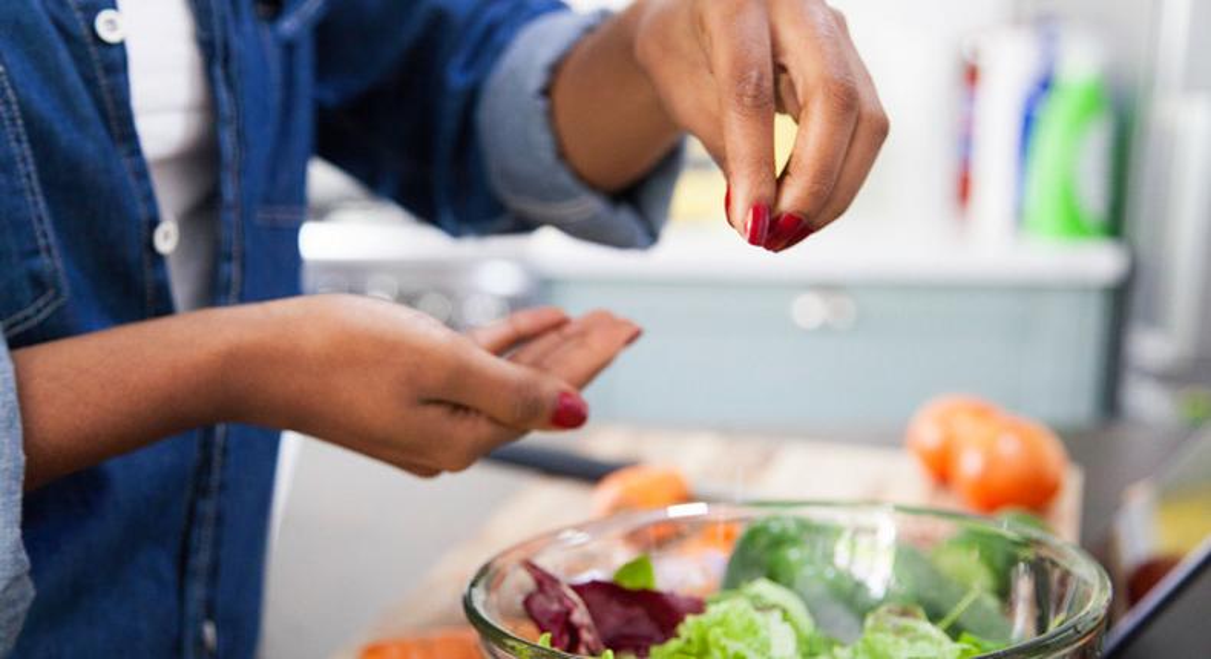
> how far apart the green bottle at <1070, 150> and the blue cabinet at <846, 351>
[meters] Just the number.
0.37
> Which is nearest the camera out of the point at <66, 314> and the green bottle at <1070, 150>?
point at <66, 314>
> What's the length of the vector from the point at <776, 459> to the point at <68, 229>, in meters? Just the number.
0.66
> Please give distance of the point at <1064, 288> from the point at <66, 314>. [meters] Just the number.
1.42
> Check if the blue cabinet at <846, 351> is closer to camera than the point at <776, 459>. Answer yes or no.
No
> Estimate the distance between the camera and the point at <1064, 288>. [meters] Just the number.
2.31
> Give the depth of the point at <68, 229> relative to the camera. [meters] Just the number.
1.23
